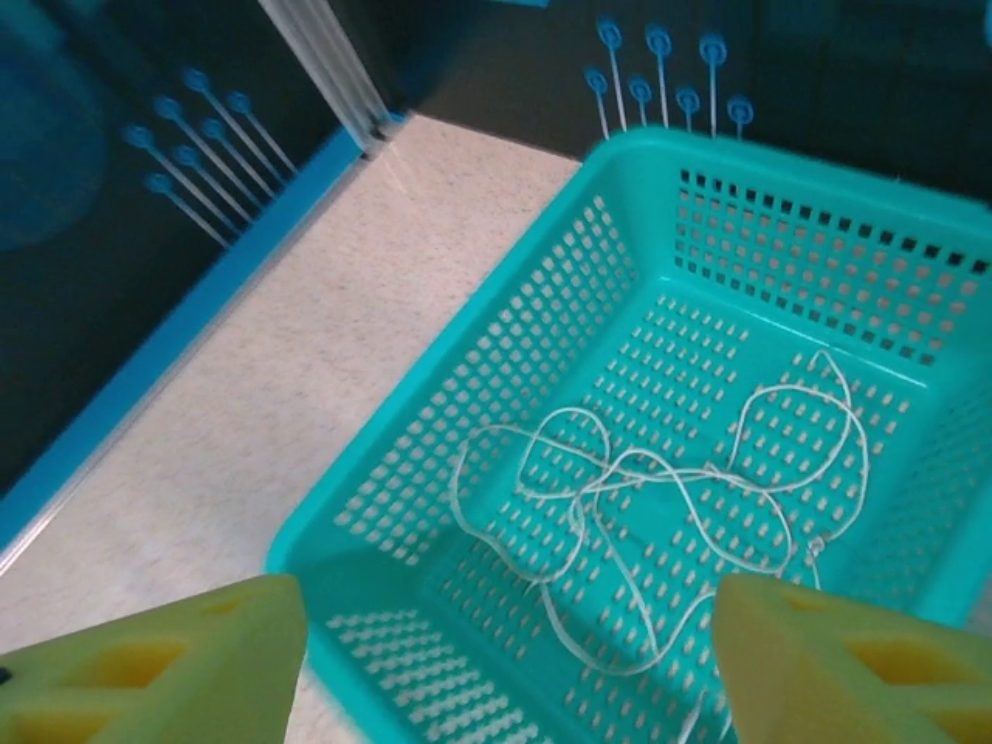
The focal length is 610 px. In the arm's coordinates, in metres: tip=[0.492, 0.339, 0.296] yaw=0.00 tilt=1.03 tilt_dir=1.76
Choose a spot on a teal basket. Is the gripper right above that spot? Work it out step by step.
Teal basket: pixel (690, 270)
Going straight down, the gripper lands at: (658, 700)
Gap right in the picture ≈ 0.058 m
Gap up in the picture ≈ 0.261 m
Picture right, in the arm's axes = (cos(yaw), sin(yaw)) = (cos(0.00), sin(0.00)) = (1.000, 0.000)
Picture up, in the arm's axes = (-sin(yaw), cos(yaw)) = (0.000, 1.000)
Move = gap right · picture right + gap up · picture up = 0.058 · (1.000, 0.000) + 0.261 · (0.000, 1.000) = (0.058, 0.261) m
New position = tip + move = (0.492, 0.339) + (0.058, 0.261) = (0.550, 0.600) m
Length of the move = √(0.058² + 0.261²) = 0.267 m
Lined up (within 0.02 m)? 0.267 ≥ 0.02, so no
